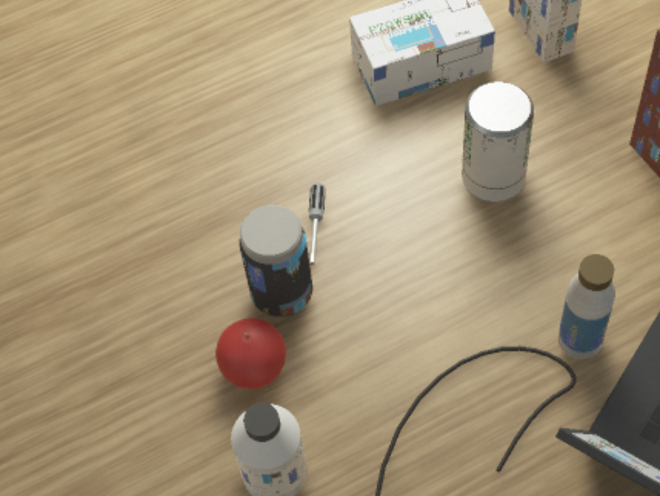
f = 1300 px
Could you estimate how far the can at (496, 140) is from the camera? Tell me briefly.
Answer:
4.0 ft or so.
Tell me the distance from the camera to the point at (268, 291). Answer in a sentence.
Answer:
It's 4.0 ft away.
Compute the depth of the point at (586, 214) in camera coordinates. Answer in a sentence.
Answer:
It's about 4.3 ft away.
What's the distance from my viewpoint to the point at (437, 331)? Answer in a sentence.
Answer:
Its depth is about 4.1 ft.
